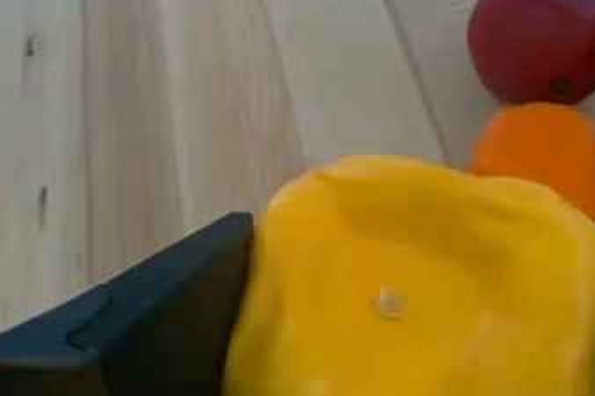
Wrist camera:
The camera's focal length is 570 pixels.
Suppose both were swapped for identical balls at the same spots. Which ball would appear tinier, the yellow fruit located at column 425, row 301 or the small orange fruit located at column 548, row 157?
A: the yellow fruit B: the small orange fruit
B: the small orange fruit
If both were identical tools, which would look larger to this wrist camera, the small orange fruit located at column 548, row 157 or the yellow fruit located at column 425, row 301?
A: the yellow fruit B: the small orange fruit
A: the yellow fruit
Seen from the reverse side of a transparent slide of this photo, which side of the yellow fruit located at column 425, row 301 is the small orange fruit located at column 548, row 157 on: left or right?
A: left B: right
A: left
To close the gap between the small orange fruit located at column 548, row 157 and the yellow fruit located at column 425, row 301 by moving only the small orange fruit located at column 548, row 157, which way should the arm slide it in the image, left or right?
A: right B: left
B: left
